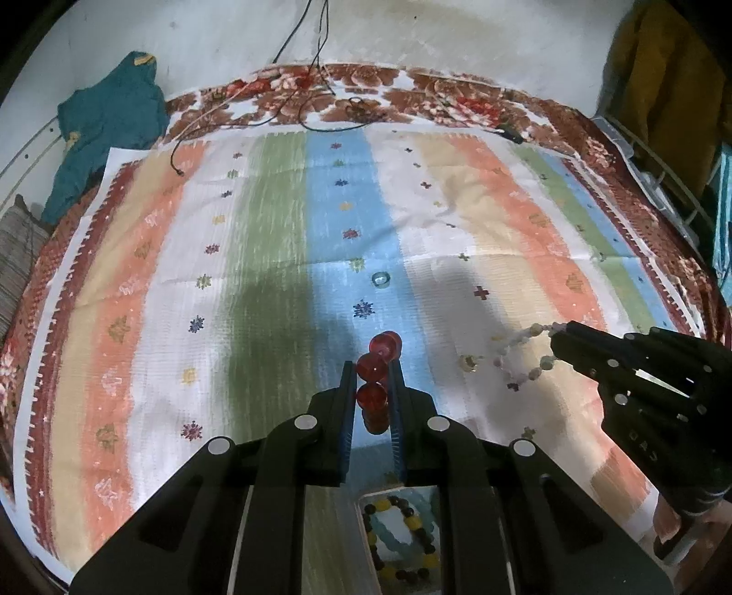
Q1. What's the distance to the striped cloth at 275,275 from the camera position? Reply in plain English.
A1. The z-distance from the camera to the striped cloth at 275,275 is 31.4 centimeters.

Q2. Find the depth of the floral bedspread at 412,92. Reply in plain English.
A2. From the lens, the floral bedspread at 412,92 is about 64.2 centimeters away.

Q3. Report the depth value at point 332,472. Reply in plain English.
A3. Along the camera's viewing axis, point 332,472 is 6.5 centimeters out.

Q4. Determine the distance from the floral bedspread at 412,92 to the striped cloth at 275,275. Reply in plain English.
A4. From the floral bedspread at 412,92 to the striped cloth at 275,275 it is 70.2 centimeters.

